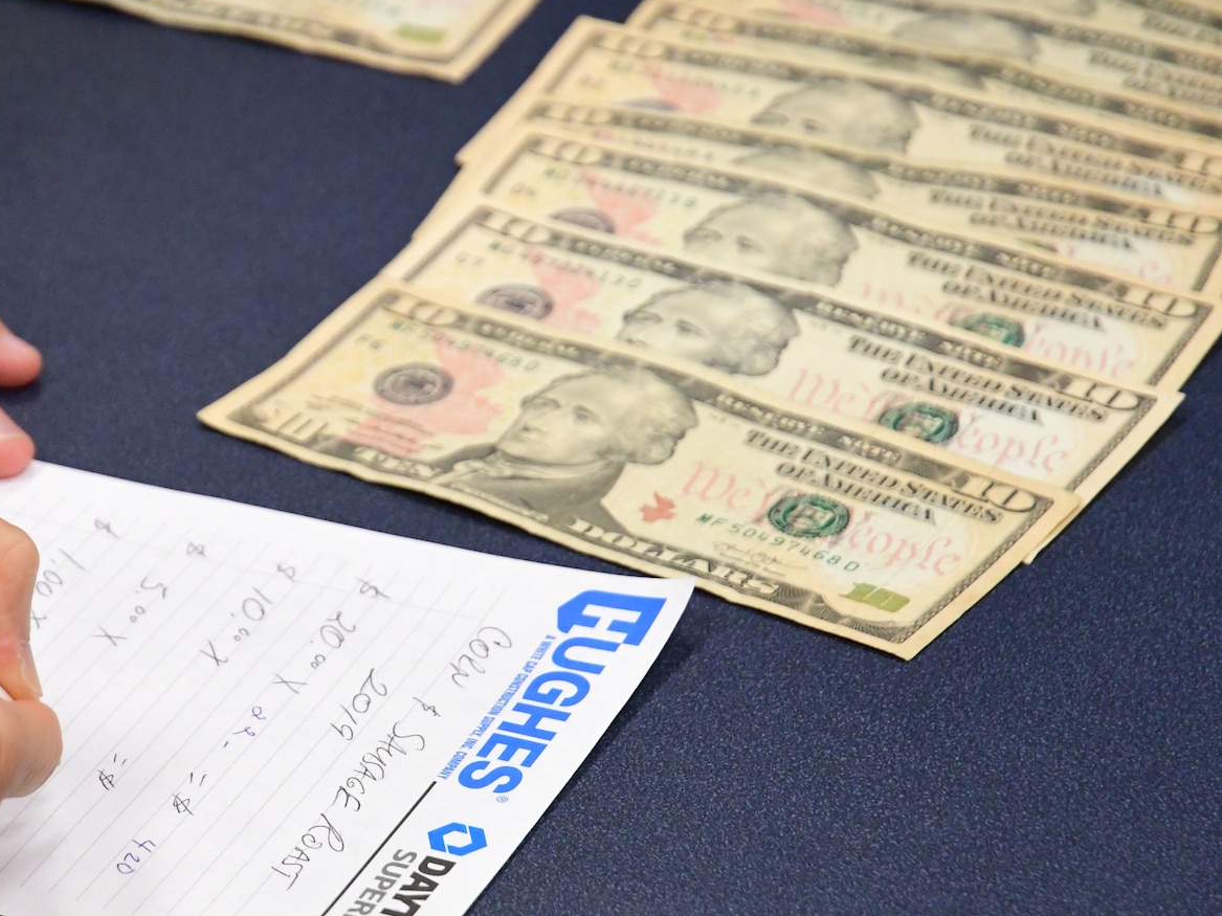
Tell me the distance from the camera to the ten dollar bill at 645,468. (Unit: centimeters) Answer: 54.6 cm.
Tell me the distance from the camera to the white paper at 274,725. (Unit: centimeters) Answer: 49.4 cm.
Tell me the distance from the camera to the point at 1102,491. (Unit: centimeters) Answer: 53.4 cm.
